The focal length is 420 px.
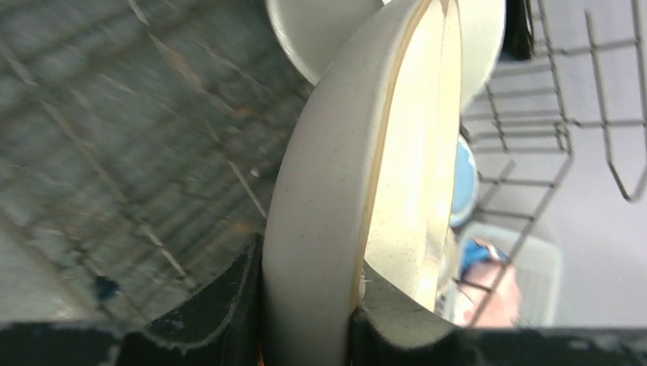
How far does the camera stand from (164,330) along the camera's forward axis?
0.07m

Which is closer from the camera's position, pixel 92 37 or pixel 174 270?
pixel 92 37

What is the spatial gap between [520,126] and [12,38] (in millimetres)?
591

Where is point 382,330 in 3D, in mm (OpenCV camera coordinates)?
(10, 24, 68)

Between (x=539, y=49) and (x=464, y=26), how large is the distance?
0.33 m

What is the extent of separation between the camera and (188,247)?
1.211 feet

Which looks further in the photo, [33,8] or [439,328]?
[33,8]

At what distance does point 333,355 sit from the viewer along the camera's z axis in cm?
8.9

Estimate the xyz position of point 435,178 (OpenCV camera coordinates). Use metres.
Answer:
(0.057, -0.002, 0.215)

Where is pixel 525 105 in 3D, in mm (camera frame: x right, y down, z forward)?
(275, -105, 580)

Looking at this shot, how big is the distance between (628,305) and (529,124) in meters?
0.38

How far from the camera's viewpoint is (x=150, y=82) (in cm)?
33.7

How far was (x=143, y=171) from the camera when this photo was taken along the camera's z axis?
13.33 inches

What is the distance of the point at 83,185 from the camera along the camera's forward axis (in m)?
0.31

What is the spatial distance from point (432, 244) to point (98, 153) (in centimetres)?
25.5

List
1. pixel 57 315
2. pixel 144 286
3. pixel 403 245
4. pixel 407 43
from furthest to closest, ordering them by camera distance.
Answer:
1. pixel 144 286
2. pixel 57 315
3. pixel 403 245
4. pixel 407 43

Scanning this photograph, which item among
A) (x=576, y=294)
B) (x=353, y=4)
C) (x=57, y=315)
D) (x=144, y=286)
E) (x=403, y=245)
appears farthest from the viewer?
(x=576, y=294)

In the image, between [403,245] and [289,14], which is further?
[289,14]

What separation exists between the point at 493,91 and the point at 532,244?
0.24 metres

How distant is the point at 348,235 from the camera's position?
0.293 feet

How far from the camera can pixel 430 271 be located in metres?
0.22

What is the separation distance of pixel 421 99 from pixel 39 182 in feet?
0.88

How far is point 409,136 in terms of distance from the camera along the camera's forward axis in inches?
7.45
